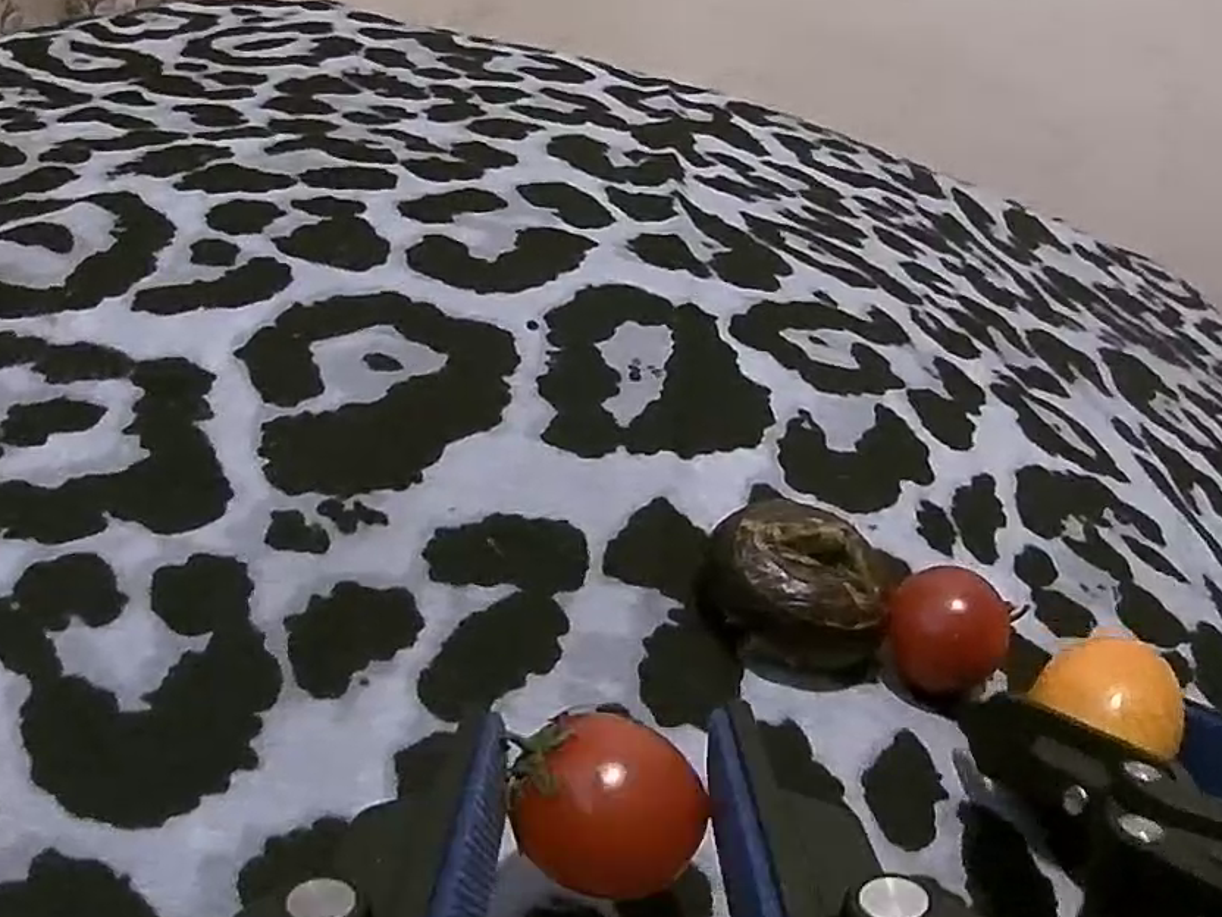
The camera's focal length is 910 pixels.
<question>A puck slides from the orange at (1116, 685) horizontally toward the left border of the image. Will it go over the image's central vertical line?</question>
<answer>Yes.</answer>
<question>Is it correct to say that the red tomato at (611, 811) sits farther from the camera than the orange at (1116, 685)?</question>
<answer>No.</answer>
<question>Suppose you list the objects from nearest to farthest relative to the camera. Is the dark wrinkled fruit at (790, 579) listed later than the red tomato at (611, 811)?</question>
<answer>Yes.</answer>
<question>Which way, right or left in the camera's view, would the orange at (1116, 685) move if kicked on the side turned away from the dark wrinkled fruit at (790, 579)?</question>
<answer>Left.</answer>
